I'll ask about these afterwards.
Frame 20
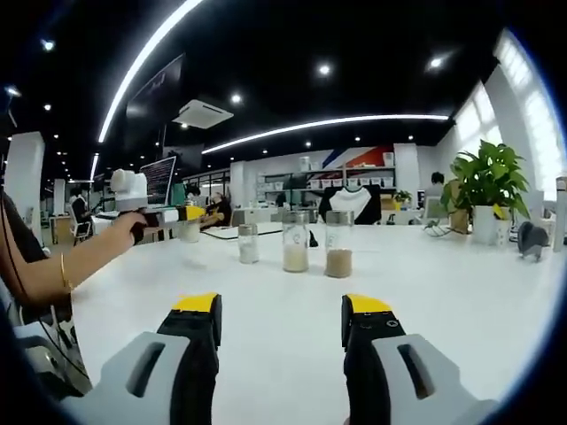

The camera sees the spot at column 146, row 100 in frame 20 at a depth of 2.1 feet.
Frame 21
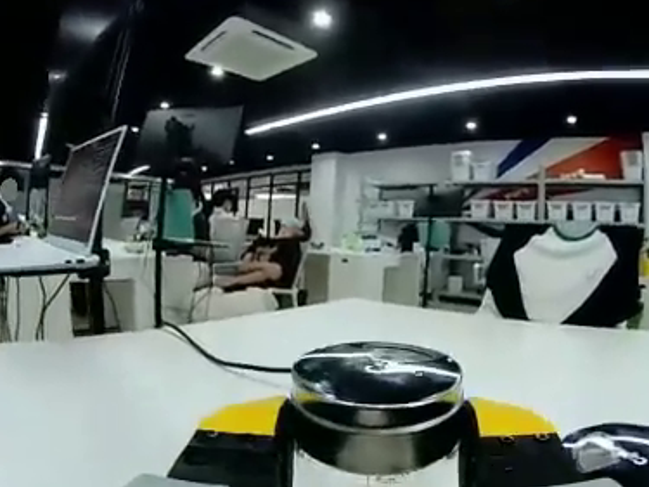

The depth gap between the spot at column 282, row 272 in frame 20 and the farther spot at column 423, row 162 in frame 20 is 11.2 feet.
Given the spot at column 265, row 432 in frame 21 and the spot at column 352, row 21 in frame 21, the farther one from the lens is the spot at column 352, row 21 in frame 21.
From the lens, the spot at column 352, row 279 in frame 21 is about 11.4 feet away.
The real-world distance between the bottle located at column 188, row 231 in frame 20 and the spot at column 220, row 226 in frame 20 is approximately 7.2 feet.
